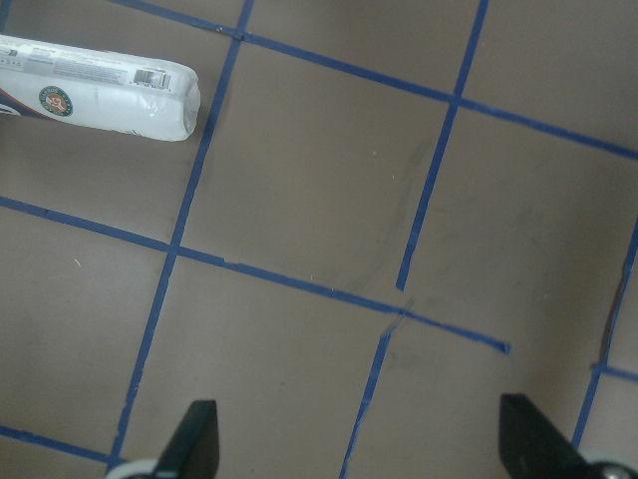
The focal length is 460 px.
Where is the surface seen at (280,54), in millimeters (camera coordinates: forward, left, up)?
(488, 42, 197)

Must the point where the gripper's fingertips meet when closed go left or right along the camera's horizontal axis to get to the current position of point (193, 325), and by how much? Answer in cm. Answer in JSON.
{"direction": "left", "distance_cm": 14.7}

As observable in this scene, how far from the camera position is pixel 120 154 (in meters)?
0.487

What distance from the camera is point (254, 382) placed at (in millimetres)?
498

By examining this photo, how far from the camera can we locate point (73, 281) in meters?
0.488

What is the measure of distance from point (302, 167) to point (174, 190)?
0.450ft

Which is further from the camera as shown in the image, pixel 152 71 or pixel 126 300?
pixel 126 300

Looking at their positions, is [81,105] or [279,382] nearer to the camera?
[81,105]

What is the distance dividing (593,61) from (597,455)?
1.420 feet

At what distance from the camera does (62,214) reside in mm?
486

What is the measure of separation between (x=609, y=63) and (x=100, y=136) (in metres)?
0.551

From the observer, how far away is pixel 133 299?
0.491 m

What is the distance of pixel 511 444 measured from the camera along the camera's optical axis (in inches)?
5.37

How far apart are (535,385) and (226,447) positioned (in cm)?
34.3

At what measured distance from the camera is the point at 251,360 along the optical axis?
0.497 m

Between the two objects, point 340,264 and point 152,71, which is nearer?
point 152,71

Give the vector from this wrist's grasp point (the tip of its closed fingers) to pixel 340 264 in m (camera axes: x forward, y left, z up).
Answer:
(0.336, -0.009, 0.032)

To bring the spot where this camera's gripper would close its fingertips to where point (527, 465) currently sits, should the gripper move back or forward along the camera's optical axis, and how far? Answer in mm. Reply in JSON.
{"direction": "back", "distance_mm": 35}

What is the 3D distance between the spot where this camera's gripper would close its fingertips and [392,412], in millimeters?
372

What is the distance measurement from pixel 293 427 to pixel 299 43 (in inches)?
16.16

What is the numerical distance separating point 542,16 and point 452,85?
12.3 cm

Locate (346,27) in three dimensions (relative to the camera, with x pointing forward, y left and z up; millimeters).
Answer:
(489, -28, 226)

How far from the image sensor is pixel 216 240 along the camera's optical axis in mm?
492

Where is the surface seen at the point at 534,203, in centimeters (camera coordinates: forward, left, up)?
(50.0, -23.2, 4.1)

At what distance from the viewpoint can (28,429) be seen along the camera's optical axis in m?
0.492
